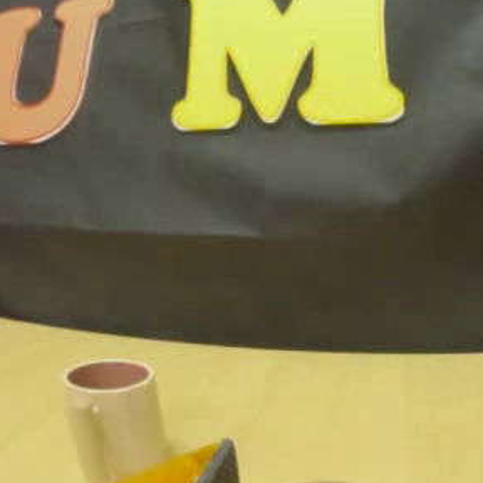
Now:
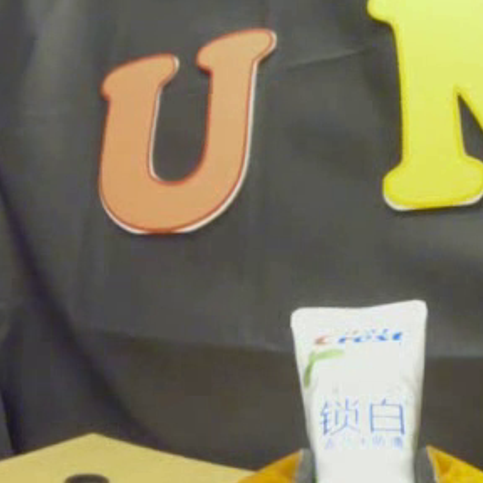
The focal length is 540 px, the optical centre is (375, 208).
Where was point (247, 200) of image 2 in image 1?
[79, 120]
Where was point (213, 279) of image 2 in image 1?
[52, 176]
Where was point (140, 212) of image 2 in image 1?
[2, 127]
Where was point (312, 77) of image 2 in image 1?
[134, 32]
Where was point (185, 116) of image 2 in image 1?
[41, 56]
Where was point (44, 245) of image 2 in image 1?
out of view
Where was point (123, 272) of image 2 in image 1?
out of view
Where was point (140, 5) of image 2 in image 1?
out of view
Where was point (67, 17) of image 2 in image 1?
out of view
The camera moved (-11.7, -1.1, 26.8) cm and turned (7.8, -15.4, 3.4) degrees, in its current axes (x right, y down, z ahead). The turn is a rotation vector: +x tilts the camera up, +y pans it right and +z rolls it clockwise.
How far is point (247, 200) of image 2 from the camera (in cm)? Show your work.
Match in image 1: (79, 120)
Lens distortion: too large to triangulate
Estimated depth ≈ 67.5 cm
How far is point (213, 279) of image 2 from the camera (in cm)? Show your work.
Match in image 1: (52, 176)
Lens distortion: too large to triangulate
Estimated depth ≈ 65.9 cm
